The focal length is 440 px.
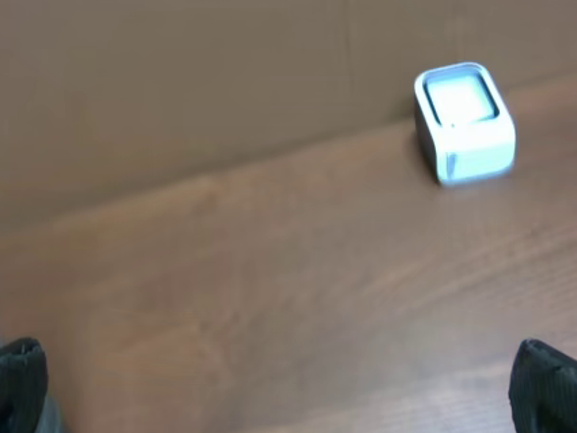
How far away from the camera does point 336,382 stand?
0.389 meters

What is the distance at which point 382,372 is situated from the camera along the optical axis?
0.388m

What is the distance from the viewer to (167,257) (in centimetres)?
53.8

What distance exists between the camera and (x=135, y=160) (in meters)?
0.630

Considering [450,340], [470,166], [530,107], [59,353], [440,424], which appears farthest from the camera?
[530,107]

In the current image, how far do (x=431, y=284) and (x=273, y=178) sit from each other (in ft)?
0.854

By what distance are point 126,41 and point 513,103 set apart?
0.524m

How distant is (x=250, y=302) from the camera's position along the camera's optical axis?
1.536 feet

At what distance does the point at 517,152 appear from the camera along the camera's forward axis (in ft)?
1.810

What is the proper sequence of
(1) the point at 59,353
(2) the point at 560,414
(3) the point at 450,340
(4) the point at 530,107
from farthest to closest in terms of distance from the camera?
(4) the point at 530,107 → (1) the point at 59,353 → (3) the point at 450,340 → (2) the point at 560,414

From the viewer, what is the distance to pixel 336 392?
1.259ft

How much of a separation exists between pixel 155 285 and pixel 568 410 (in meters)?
0.482

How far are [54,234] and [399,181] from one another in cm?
48.0

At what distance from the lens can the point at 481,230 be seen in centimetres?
47.7

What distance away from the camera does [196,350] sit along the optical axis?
438 mm

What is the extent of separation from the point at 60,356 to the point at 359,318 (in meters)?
0.318

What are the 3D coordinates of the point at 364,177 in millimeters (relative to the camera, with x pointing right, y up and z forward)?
(97, 51, 574)

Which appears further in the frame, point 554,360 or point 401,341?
point 401,341

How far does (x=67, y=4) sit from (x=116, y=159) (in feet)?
0.695

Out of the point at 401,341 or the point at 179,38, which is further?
the point at 179,38

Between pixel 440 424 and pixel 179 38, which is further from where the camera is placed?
pixel 179 38

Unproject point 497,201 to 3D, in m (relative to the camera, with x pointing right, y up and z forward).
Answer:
(0.235, 0.017, 0.503)

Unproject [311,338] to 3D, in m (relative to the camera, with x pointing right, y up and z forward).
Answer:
(0.021, -0.116, 0.424)
